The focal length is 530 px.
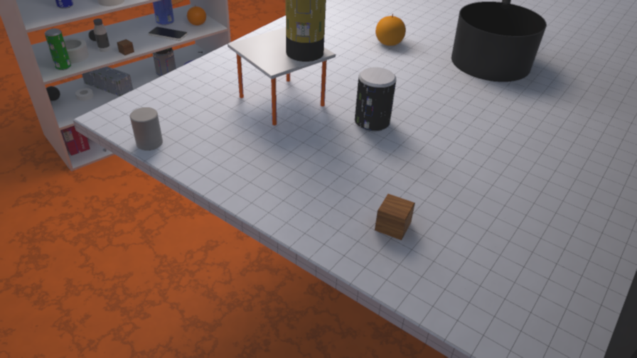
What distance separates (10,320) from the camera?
1.534 m

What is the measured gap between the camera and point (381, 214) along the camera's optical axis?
840mm

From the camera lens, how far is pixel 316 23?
0.997 m

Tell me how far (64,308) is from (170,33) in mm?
1104

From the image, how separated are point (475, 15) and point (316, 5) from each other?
0.555 metres

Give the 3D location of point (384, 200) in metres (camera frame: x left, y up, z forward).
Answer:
(-0.106, -0.035, 0.856)

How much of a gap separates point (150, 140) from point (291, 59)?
0.312 m

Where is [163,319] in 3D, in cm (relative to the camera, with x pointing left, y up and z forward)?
(45.1, -40.8, 155.5)

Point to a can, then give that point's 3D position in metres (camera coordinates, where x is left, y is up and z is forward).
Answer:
[375,99], at (-0.109, 0.154, 1.029)

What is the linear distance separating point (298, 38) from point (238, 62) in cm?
16.1

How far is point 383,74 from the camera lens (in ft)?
3.410

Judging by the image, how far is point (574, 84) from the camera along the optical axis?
1.257 metres

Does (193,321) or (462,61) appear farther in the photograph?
(193,321)

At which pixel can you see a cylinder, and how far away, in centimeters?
(146, 128), 97.9 centimeters

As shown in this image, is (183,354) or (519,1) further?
(519,1)

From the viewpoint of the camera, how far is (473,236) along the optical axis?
86.7 cm

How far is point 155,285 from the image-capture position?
5.398 ft

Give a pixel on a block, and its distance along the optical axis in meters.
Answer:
(394, 217), 0.830 meters

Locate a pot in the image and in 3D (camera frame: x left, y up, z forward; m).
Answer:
[495, 49], at (-0.400, 0.292, 1.205)

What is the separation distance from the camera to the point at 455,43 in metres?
1.294

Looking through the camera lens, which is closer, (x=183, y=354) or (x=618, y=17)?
(x=183, y=354)
